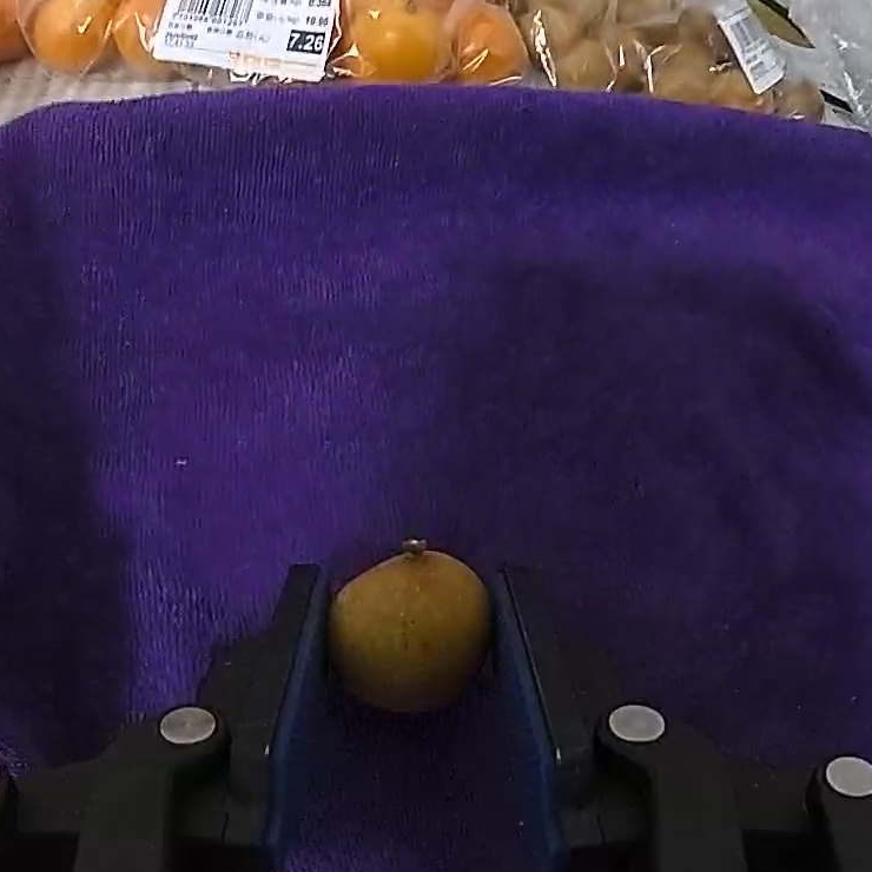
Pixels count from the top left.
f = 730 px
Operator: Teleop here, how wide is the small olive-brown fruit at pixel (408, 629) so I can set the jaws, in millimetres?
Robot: Just about 28 mm.
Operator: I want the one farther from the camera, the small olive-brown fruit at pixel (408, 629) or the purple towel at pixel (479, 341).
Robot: That would be the purple towel.
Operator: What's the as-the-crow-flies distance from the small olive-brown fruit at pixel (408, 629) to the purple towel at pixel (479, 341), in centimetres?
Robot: approx 7.9 cm
